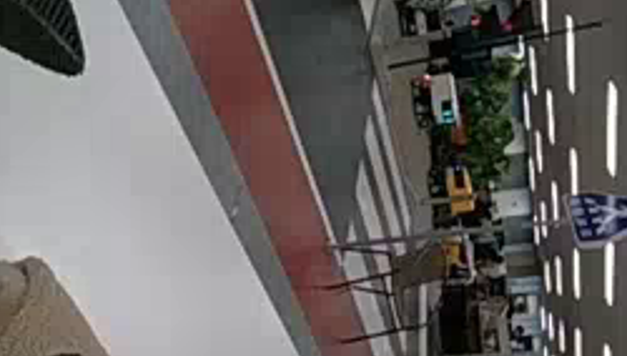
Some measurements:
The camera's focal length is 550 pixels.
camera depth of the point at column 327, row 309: 3.54 m
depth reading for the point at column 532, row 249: 9.06 m
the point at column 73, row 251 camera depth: 0.35 m
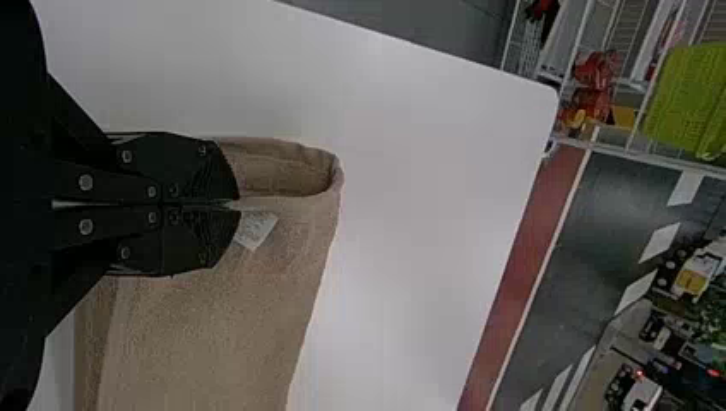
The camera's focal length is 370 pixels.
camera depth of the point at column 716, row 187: 7.22 m
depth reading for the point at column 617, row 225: 4.05 m
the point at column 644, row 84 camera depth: 1.55 m
